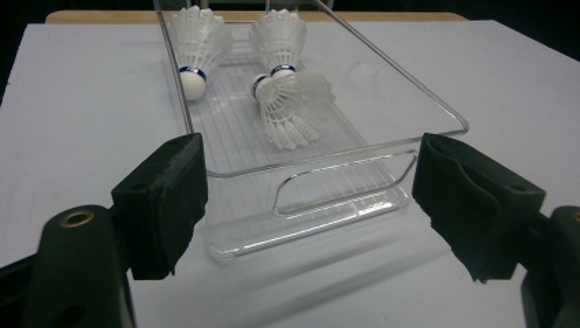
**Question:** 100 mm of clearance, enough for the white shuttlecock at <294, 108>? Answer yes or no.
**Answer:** Yes

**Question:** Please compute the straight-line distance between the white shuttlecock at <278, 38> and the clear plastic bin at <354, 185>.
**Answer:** That's roughly 164 mm.

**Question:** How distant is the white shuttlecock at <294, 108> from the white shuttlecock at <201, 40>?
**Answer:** Around 105 mm.

